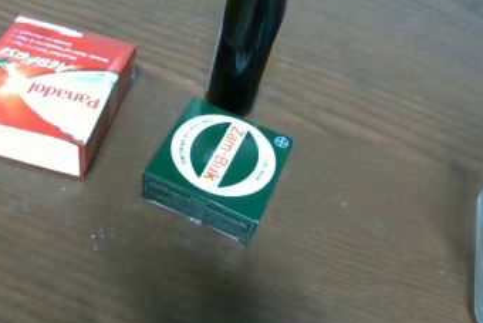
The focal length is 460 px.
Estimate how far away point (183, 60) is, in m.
0.319
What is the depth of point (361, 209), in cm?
27.2
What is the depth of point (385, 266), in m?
0.252
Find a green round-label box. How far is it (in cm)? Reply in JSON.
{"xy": [220, 168], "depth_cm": 23.7}
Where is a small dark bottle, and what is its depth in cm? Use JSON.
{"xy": [253, 40], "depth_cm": 25.0}
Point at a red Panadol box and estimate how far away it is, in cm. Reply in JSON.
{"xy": [43, 90], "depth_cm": 23.9}
